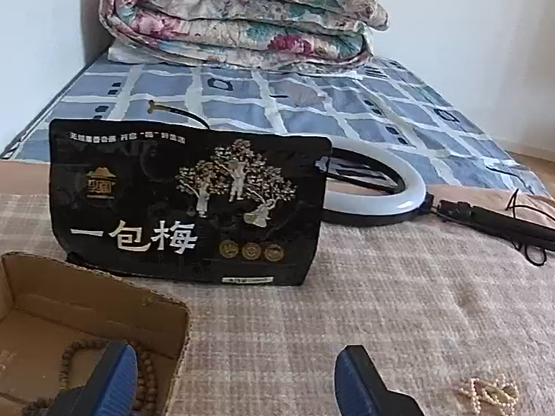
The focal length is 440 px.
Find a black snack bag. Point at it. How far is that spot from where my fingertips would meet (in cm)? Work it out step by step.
Where the fingertips would meet: pixel (231, 355), depth ≈ 13.1 cm
Black snack bag: pixel (141, 198), depth ≈ 36.4 cm
Forward = object depth − fingertip depth = 36.4 − 13.1 = 23.3 cm
Right of the fingertips ≈ -7.5 cm
Down from the fingertips ≈ -7.0 cm
Distance = √(forward² + right² + down²) = √(23.3² + (-7.5)² + (-7.0)²) = 25.5 cm
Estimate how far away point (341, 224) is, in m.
0.51
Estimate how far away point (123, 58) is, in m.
1.03
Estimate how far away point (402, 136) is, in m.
0.84
